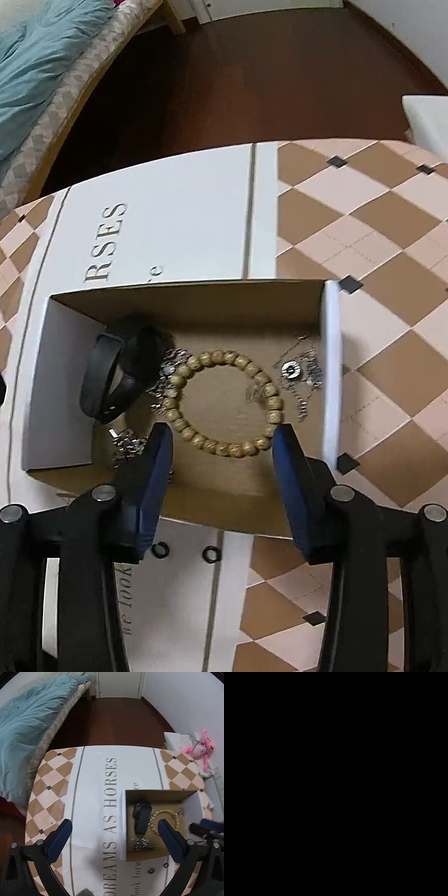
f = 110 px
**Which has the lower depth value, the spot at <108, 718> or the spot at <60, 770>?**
That's the spot at <60, 770>.

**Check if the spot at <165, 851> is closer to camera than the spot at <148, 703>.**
yes

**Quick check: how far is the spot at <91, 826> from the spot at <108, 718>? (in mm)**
The distance is about 1349 millimetres.

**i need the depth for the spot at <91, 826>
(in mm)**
Somewhere near 217 millimetres.

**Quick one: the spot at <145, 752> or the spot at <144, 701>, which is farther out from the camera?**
The spot at <144, 701> is the farther one.

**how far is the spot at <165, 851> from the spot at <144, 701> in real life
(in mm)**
The distance is about 2346 millimetres.

